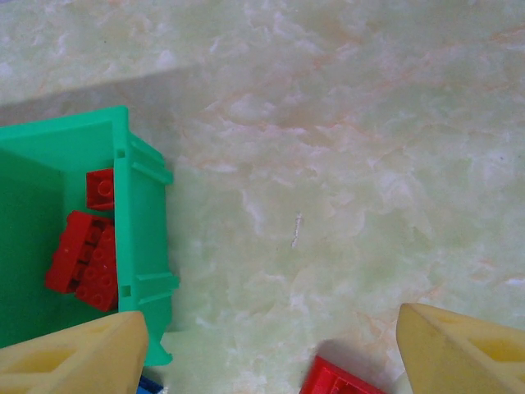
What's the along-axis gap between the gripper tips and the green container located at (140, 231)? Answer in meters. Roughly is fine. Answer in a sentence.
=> The green container located at (140, 231) lies ahead of the gripper tips, along the gripper axis, by 0.12 m.
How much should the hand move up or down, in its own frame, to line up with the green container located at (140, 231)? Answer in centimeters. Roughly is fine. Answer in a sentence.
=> The gripper's vertical error to the green container located at (140, 231), expressed in its own frame, is 4 cm down.
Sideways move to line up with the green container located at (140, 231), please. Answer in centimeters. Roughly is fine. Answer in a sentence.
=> The left/right gap between the gripper fingers and the green container located at (140, 231) measures 9 cm to the left.
